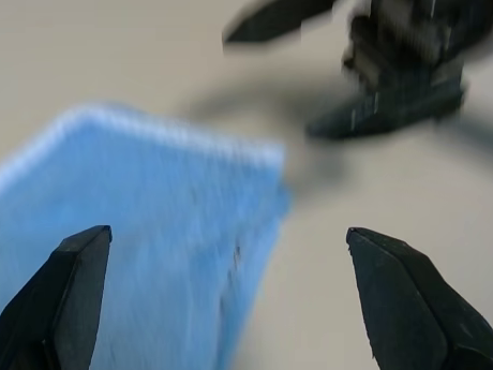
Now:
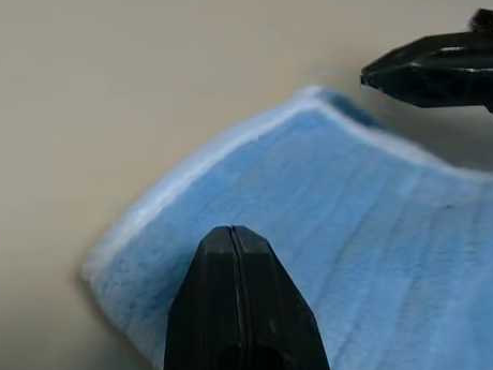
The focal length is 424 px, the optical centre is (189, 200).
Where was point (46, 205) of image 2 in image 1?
out of view
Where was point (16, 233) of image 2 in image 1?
out of view
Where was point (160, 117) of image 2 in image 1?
out of view
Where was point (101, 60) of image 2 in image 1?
out of view
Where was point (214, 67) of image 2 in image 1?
[37, 98]
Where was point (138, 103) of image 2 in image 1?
out of view
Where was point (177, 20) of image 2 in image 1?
[1, 59]
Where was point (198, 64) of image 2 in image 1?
[22, 99]
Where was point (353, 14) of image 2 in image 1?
[173, 12]
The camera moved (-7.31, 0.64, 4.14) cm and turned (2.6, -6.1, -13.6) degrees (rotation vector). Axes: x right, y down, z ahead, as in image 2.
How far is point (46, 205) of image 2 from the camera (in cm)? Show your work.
Same point in image 1: out of view, so can't triangulate
Depth ≈ 18.1 cm
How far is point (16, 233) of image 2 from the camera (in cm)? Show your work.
Same point in image 1: out of view, so can't triangulate
Depth ≈ 17.1 cm
